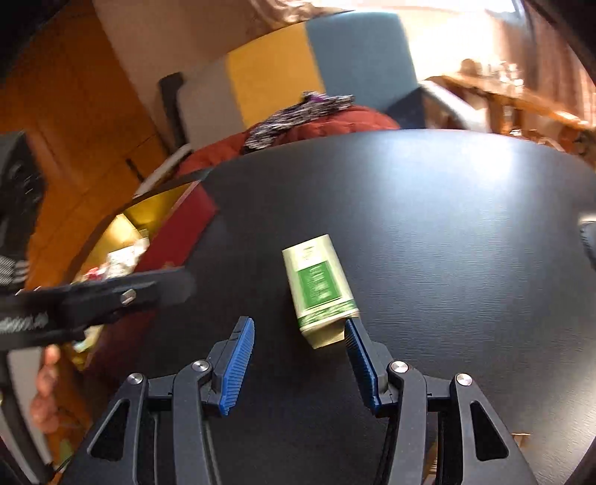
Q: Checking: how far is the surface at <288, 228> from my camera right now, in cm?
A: 23.4
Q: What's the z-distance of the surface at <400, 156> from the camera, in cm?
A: 26.1
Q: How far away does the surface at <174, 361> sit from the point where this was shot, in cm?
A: 16.9
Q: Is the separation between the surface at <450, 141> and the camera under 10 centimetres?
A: No
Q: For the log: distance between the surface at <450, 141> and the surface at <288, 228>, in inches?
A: 11.3
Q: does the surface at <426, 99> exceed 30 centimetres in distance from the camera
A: Yes
